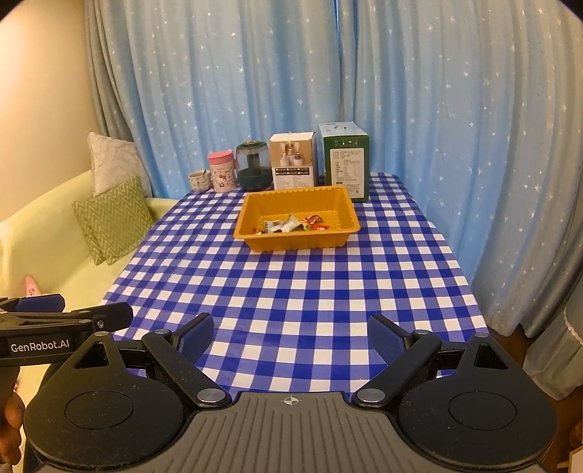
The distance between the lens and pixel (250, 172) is 92.0 centimeters.
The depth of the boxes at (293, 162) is 81.7 centimeters.
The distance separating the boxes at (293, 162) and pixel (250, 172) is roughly 18.4 centimeters.
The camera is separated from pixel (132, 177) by 134.3 centimeters.
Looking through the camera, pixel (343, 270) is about 55.1 centimeters away.
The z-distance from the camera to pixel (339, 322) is 44.3 centimeters.
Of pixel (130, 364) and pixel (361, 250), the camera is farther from pixel (361, 250).
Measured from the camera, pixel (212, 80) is 101.3 centimeters away.
